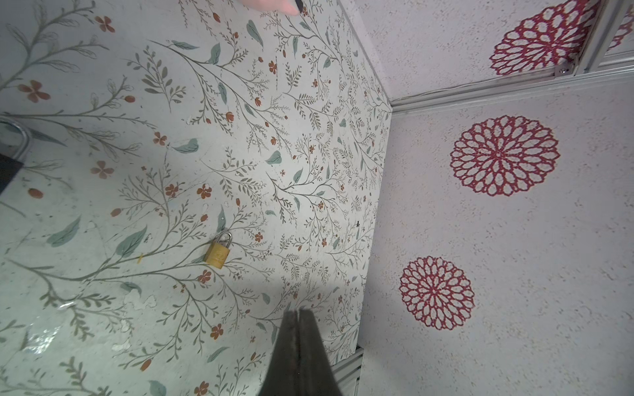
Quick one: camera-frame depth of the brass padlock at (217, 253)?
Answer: Approximately 26.8 cm
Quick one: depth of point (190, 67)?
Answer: Approximately 24.3 cm
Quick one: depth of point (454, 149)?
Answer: Approximately 64.3 cm
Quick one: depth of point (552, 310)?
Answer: Approximately 45.8 cm
